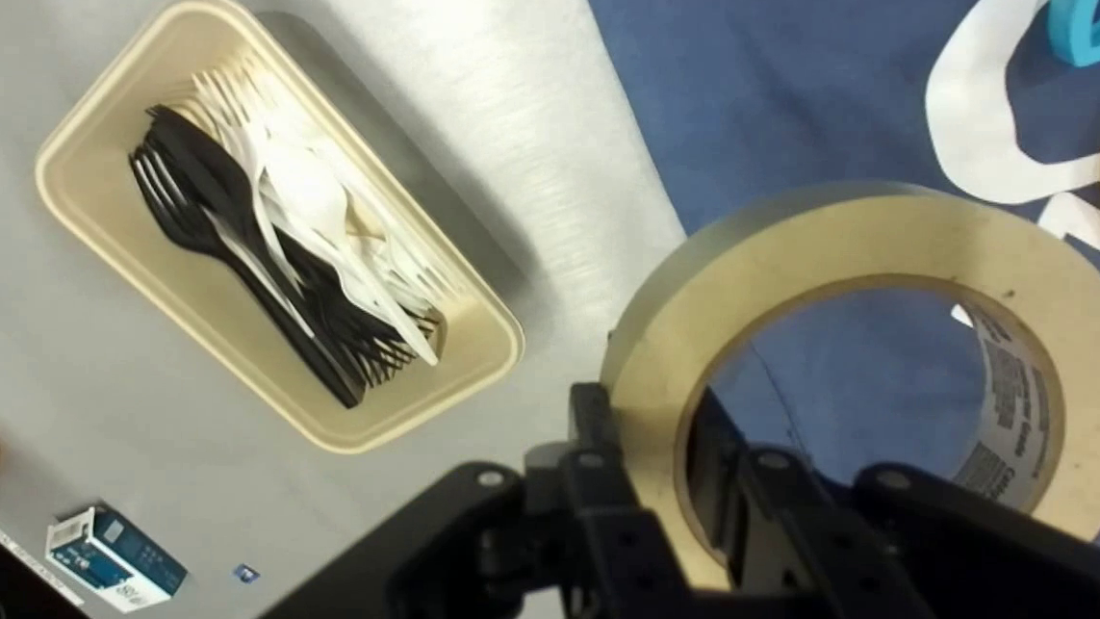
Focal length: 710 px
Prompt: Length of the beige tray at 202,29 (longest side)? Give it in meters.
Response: 0.221 meters end to end.

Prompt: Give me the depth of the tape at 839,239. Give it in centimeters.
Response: 14.4 centimeters, roughly.

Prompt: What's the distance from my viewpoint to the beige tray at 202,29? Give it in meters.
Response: About 0.285 meters from the camera.

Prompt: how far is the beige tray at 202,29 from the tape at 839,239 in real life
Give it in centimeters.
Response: Around 25.9 centimeters.

